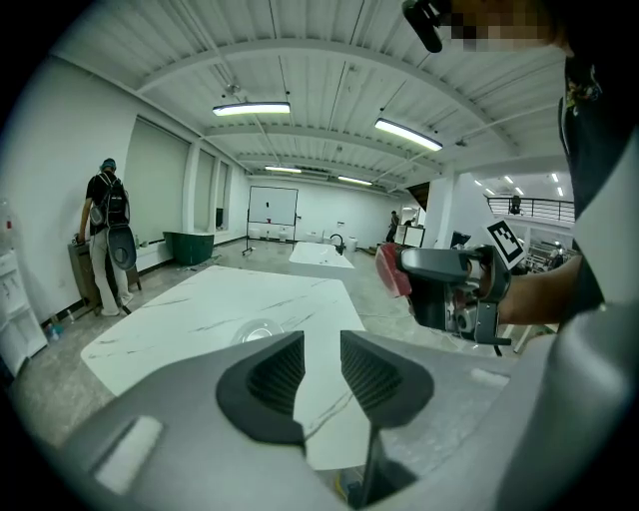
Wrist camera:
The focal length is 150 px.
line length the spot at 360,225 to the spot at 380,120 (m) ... 3.70
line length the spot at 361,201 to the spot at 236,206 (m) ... 4.47
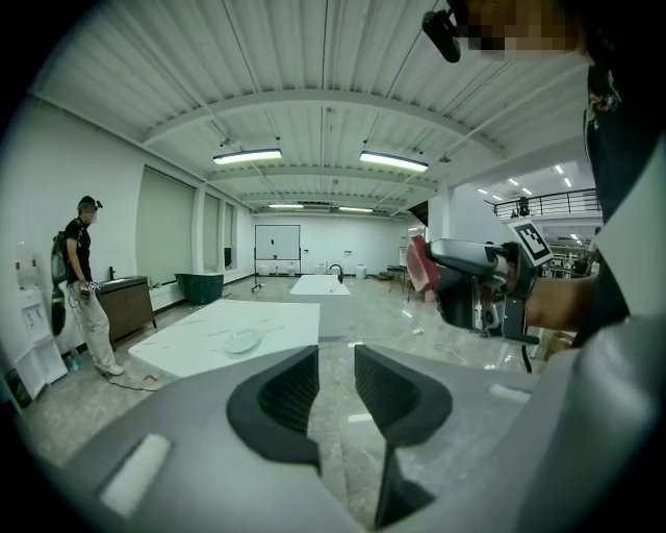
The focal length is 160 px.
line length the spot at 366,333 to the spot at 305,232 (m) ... 4.09
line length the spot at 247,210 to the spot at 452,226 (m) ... 6.49
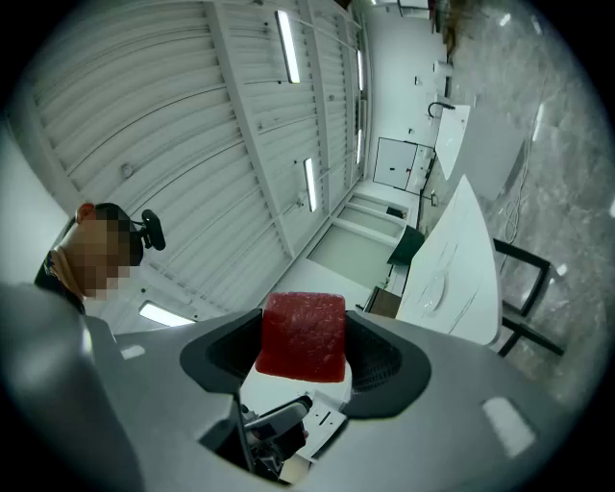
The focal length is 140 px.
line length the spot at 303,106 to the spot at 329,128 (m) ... 1.17
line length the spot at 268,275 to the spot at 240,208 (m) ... 1.85
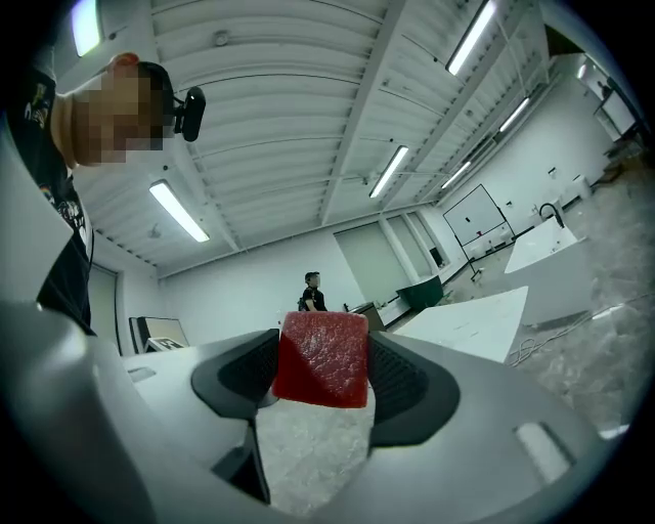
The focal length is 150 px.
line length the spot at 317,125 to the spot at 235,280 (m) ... 3.10
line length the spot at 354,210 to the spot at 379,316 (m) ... 2.66
